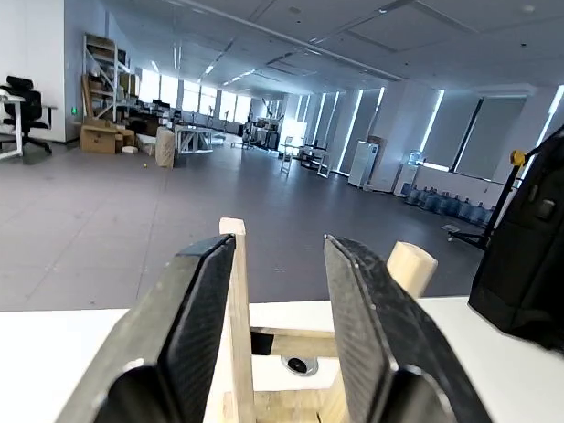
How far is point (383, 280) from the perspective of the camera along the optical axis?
66mm

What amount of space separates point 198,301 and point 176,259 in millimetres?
14

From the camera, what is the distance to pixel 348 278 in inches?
2.78

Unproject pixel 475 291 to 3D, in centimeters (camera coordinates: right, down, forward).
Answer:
(47.8, 19.9, 66.3)

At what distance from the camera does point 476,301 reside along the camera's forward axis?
655mm

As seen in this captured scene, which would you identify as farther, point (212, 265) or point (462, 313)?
point (462, 313)

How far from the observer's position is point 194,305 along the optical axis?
6.2 cm

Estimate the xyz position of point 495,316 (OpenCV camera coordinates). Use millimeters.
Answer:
(482, 237, 600)

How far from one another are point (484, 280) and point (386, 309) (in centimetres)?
75.6

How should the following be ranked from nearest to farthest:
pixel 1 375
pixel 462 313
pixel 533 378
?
pixel 1 375 → pixel 533 378 → pixel 462 313

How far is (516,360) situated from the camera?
0.498 metres

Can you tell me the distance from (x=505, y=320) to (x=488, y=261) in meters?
0.133

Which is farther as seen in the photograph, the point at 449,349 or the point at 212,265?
the point at 212,265

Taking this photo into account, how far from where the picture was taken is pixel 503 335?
1.880 ft

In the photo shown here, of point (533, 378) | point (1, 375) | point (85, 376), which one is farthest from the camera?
point (533, 378)

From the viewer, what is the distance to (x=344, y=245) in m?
0.081

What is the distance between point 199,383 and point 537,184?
726 millimetres

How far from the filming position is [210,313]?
7.1cm

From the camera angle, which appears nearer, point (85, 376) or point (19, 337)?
point (85, 376)

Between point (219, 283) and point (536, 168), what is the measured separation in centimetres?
72.3

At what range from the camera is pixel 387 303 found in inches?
2.36

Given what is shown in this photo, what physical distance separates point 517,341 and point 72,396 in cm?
78.3

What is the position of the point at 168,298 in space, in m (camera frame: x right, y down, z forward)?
(-0.026, 0.020, 0.062)
